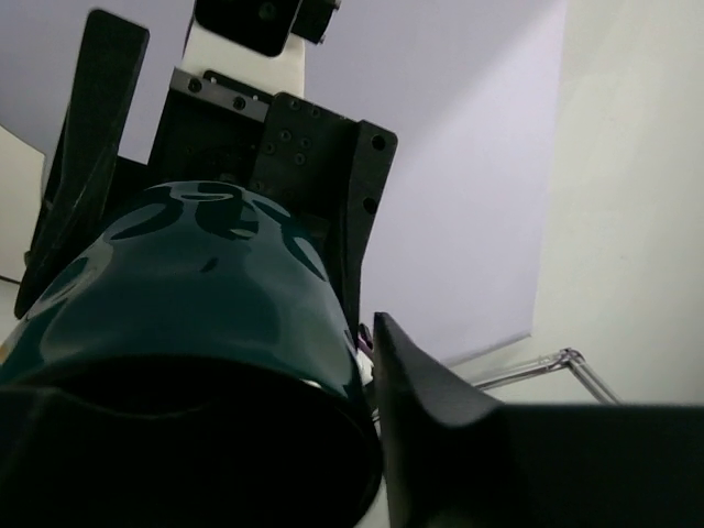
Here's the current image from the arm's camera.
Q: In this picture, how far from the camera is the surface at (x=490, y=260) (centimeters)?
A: 92.6 centimeters.
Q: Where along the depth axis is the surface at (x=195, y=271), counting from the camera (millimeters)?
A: Depth: 88 millimeters.
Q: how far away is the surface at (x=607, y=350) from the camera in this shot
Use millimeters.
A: It's roughly 1250 millimeters from the lens.
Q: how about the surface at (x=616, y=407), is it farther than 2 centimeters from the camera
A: Yes
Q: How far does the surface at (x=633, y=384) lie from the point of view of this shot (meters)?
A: The camera is 1.363 meters from the surface at (x=633, y=384).
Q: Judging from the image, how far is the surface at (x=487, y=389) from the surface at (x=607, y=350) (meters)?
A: Close to 0.457 meters.
